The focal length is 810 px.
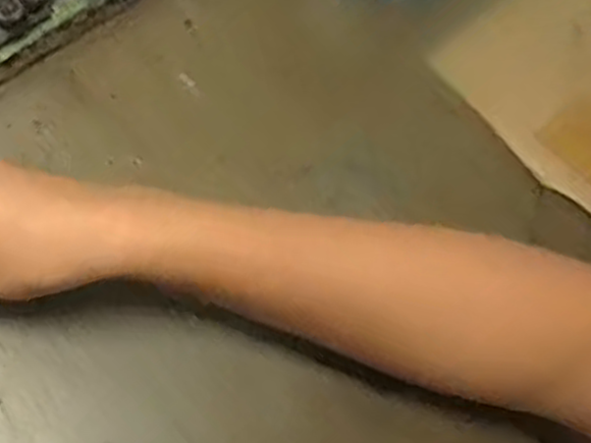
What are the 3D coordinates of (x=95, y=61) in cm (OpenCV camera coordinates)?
(-11.4, -9.0, 45.8)

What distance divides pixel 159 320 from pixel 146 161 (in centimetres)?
9.2

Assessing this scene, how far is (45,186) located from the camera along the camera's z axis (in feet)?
1.120

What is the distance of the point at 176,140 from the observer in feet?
1.489

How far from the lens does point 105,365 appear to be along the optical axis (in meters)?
0.385

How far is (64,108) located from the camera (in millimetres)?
442

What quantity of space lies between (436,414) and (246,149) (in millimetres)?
175

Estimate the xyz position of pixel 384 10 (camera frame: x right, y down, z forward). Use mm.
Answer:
(46, -120, 512)

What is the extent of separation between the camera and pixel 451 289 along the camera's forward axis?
1.152ft

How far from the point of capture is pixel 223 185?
17.80 inches

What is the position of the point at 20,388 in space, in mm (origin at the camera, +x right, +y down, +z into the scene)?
(-133, 81, 371)

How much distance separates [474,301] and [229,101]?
0.193 meters

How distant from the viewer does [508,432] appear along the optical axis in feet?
1.387

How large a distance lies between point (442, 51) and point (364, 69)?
47 mm

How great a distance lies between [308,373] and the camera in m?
0.413

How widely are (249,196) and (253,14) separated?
11.3 centimetres

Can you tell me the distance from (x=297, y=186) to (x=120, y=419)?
16.7 cm

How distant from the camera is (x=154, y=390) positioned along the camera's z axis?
0.388 metres
